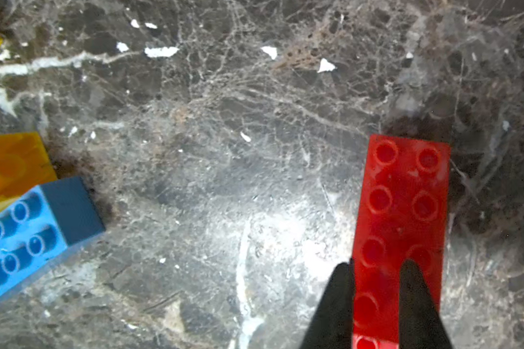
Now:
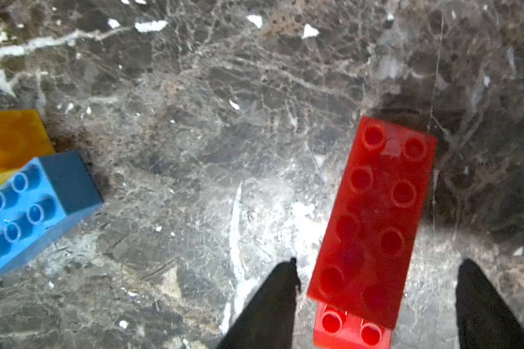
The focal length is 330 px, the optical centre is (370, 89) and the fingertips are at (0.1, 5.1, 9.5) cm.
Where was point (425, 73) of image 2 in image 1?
[443, 114]
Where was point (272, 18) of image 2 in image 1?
[287, 50]
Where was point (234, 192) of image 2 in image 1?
[242, 226]
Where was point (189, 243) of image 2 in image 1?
[194, 277]
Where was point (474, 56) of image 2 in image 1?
[494, 100]
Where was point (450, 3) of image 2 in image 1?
[470, 45]
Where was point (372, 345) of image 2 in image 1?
out of view
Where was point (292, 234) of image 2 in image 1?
[301, 272]
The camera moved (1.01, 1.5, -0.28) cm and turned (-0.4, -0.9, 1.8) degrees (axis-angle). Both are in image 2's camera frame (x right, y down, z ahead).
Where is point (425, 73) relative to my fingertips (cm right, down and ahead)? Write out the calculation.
Same point in image 1: (443, 114)
Lens distortion: small, but non-square pixels can throw off triangulation
Depth ≈ 14.8 cm
Right of the camera = (x − centre x) × depth / focal length = (425 − 370) × 14.8 / 330 = 2.5 cm
Down from the camera = (y − centre y) × depth / focal length = (73 − 89) × 14.8 / 330 = -0.7 cm
Offset = (right, down, depth) − fingertips = (2.5, -0.7, 14.8) − (0.1, 5.1, 9.5) = (2.4, -5.8, 5.3) cm
Would closing now pinch that exact spot? no
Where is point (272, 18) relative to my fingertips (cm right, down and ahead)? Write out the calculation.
Same point in image 1: (287, 50)
Lens distortion: small
Without the rotation = (287, 50) rotated by (0.4, 0.9, -1.8) degrees = (291, 50)
Disparity in y = 50 − 18 = 32 px
Pixels from centre = 50 − 89 = -39 px
Depth = (focal length × move down − pixels from centre × move ahead) / disparity = (330 × 1.5 − (-39) × (-0.28)) / 32 = (495 − 10.92) / 32 = 484.08 / 32 = 15.1 cm
Right of the camera ≈ -4.5 cm
Down from the camera ≈ -3.0 cm
Offset = (right, down, depth) − fingertips = (-4.5, -3.0, 15.1) − (0.1, 5.1, 9.5) = (-4.6, -8.1, 5.6) cm
Would closing now pinch that exact spot? no
